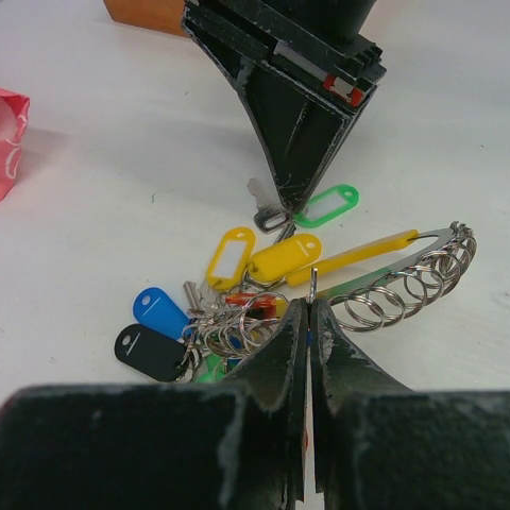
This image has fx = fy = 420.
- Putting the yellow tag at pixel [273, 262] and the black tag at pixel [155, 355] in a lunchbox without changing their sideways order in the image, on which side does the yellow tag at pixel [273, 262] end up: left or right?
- Right.
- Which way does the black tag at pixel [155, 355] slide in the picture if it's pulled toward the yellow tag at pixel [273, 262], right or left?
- Right.
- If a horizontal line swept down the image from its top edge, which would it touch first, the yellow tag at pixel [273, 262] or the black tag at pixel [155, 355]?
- The yellow tag.
